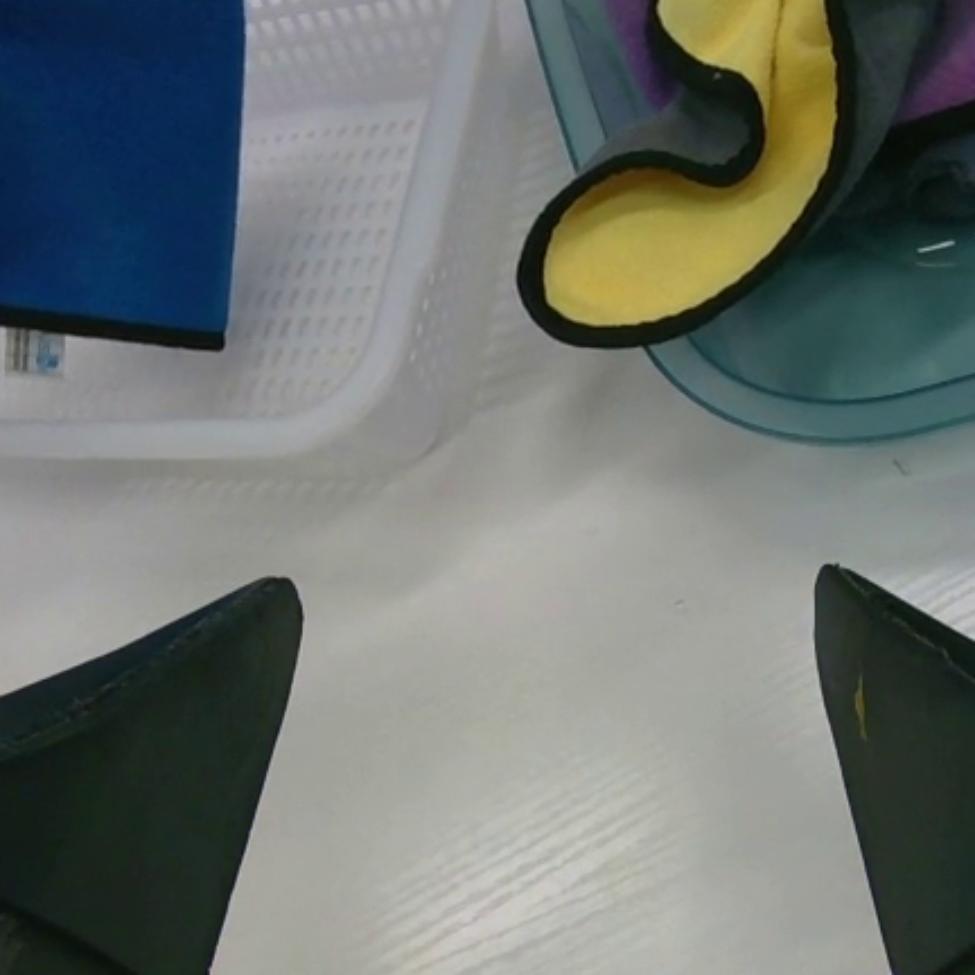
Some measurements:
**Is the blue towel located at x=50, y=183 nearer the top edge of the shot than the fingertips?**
Yes.

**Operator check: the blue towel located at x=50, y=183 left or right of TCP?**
Confirmed: left.

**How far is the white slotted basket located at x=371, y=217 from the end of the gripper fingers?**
roughly 32.1 centimeters

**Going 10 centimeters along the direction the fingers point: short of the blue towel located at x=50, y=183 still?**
yes

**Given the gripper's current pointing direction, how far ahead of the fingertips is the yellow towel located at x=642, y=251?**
About 15.3 centimeters.

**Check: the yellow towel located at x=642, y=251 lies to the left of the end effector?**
no

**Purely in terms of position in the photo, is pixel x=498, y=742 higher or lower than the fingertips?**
In the photo, pixel x=498, y=742 appears lower than the fingertips.

